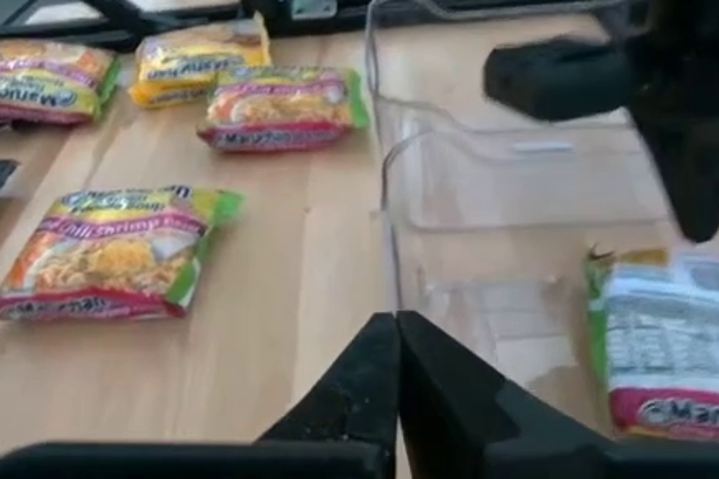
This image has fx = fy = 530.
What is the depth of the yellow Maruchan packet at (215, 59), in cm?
52.2
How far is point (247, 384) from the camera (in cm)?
29.9
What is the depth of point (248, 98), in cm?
45.4
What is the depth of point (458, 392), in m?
0.070
